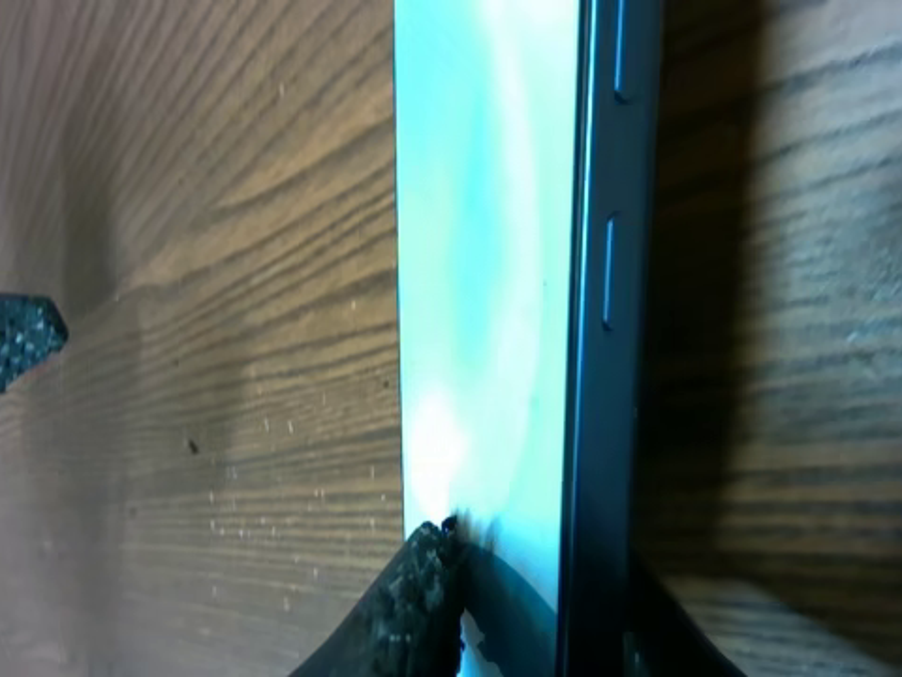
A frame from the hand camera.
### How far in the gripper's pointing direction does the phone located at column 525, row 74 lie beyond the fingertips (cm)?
0.6 cm

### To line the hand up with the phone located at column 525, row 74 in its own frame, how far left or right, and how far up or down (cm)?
left: 0.1 cm, then up: 6.9 cm

